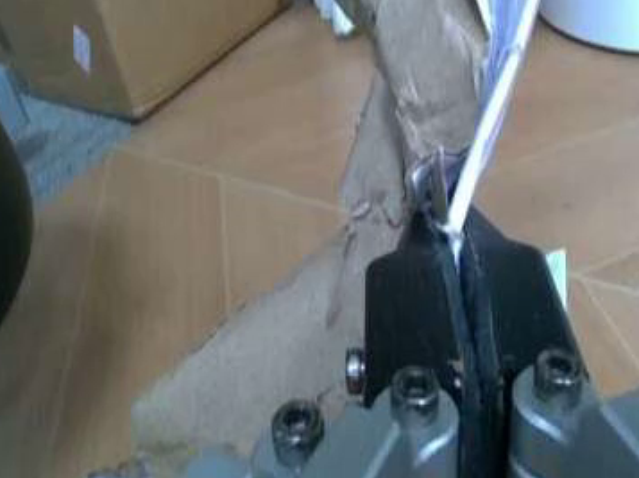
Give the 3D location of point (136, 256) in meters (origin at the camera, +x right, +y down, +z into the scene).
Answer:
(-0.188, 0.014, 0.617)

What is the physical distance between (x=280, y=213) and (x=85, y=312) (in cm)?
20.0

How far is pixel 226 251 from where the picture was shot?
1.932 feet

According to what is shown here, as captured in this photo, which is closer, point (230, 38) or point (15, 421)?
point (15, 421)

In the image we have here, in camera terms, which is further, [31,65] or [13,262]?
[31,65]

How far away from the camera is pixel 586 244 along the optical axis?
48.4 cm

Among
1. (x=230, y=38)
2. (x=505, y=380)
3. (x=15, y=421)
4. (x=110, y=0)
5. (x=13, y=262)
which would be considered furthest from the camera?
(x=230, y=38)

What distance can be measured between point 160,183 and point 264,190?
14.1cm

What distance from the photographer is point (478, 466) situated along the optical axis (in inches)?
3.68

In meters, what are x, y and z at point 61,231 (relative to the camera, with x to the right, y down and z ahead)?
(-0.290, -0.006, 0.681)

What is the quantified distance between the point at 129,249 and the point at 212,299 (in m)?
0.136

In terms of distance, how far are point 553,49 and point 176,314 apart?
20.84 inches

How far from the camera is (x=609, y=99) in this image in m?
0.620

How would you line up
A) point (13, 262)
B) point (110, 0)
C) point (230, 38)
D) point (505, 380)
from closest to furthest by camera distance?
1. point (505, 380)
2. point (13, 262)
3. point (110, 0)
4. point (230, 38)

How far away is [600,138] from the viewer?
0.575 metres

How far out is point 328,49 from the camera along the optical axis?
859 millimetres

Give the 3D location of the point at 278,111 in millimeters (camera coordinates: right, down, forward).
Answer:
(-53, -125, 762)

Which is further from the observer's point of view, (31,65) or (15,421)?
(31,65)

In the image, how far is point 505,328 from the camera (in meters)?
0.097

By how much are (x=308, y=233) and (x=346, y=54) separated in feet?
1.077

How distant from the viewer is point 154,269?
59.4 centimetres

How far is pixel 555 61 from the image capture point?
698mm

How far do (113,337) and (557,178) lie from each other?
0.438 m
